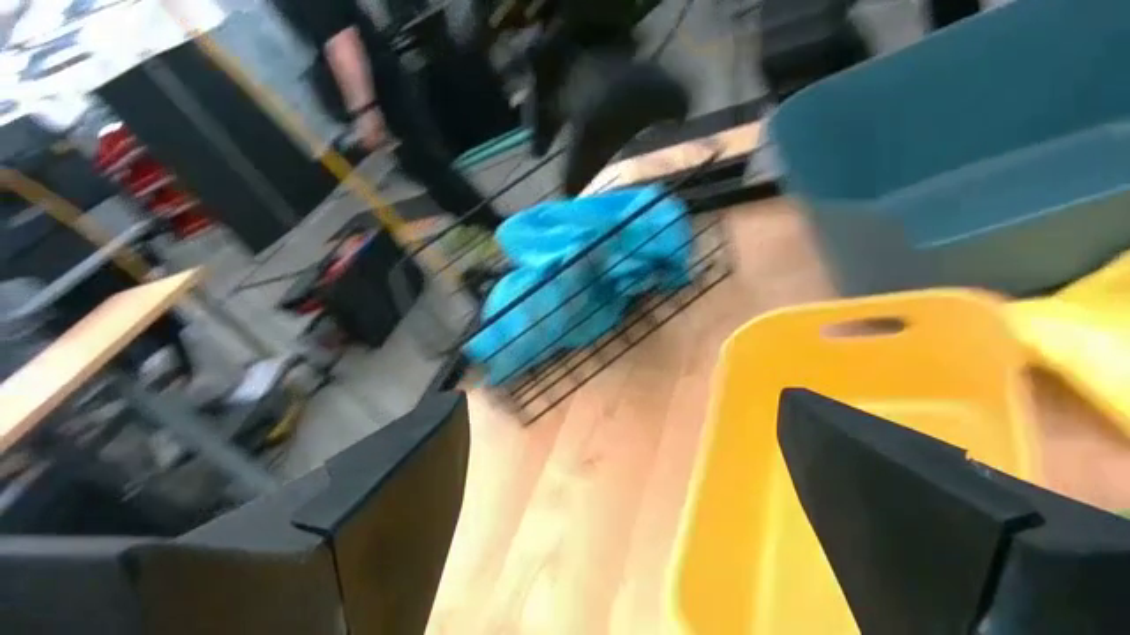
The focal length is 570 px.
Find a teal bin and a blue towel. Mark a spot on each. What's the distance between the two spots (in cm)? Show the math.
Teal bin: pixel (956, 143), depth ≈ 45.1 cm
Blue towel: pixel (571, 311), depth ≈ 47.7 cm
Offset across the image ≈ 33.4 cm
Depth offset = 47.7 − 45.1 = 2.6 cm
Straight-line distance = √(offset across the image² + depth offset²) = √(33.4² + 2.6²) = 33.5 cm
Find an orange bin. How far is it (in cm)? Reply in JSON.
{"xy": [911, 353], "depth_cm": 32.5}
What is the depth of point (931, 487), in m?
0.067
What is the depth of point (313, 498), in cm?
6.6
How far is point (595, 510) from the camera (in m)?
0.409
